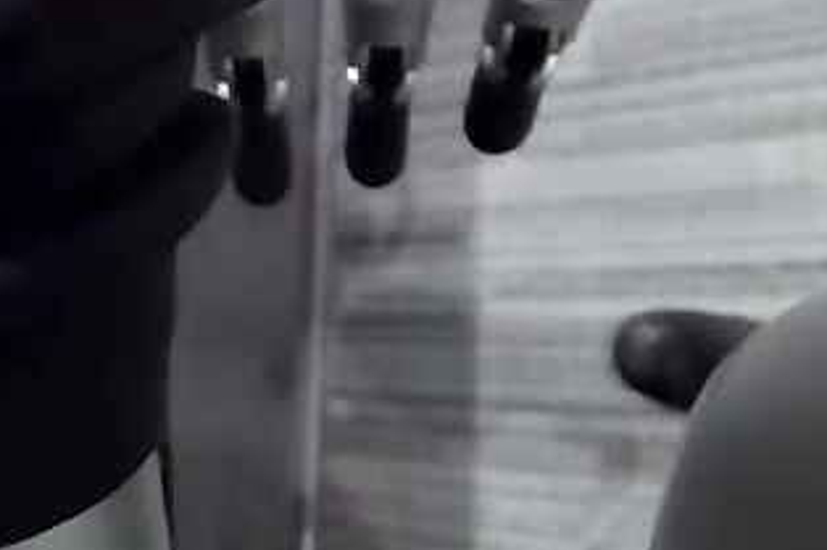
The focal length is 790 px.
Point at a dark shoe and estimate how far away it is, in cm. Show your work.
Location: (670, 348)
Endpoints: (636, 391), (700, 311)
Size in pixels = √((700 - 636)² + (391 - 311)²) = 102 px
Real size ≈ 7.3 cm
Depth = focal length · real size / size in pixels = 790 · 7.3 / 102 = 56.5 cm
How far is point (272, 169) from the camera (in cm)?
18.4
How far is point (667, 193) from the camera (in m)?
0.581
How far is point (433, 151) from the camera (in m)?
0.672
